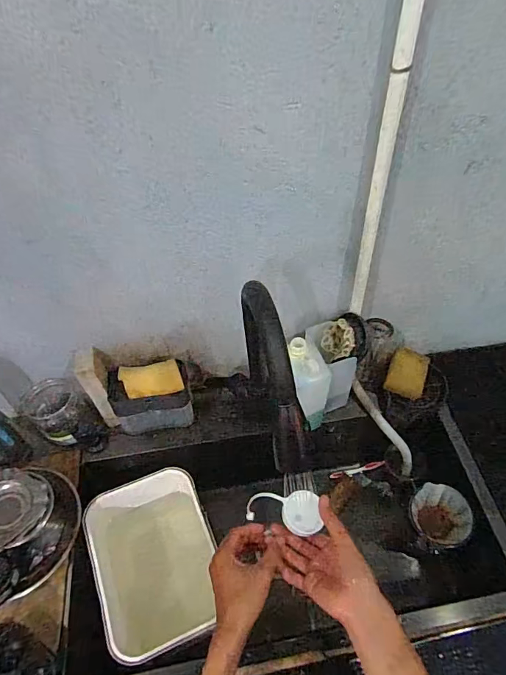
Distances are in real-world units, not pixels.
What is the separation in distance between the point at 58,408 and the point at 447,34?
0.794m

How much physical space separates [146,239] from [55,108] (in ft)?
0.575

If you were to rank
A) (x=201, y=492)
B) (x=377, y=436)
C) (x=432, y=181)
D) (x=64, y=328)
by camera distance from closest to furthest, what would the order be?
1. (x=432, y=181)
2. (x=64, y=328)
3. (x=201, y=492)
4. (x=377, y=436)

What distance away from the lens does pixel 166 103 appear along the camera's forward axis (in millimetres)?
500

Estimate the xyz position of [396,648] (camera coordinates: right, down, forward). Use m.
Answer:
(0.163, 0.353, 0.431)

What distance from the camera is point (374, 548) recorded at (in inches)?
35.03

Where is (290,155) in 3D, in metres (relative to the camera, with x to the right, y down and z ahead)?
(0.051, -0.224, 0.572)

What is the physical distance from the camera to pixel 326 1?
1.498 feet

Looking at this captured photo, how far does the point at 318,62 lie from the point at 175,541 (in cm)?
84.3

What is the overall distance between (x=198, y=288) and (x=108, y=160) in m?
0.222

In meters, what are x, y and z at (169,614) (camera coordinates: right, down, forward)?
(-0.164, 0.555, 0.791)

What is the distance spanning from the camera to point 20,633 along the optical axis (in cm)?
59.4

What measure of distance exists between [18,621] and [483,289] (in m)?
1.009

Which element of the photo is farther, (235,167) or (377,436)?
(377,436)

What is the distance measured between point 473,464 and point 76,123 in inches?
32.15

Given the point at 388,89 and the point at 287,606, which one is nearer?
the point at 388,89

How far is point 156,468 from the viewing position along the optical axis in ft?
2.717

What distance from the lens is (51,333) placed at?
29.52 inches

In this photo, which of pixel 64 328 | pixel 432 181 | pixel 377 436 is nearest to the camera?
pixel 432 181

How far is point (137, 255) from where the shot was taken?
634 mm

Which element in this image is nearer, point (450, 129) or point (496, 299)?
point (450, 129)

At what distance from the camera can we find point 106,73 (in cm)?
47.6

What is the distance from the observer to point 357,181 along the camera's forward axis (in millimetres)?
603
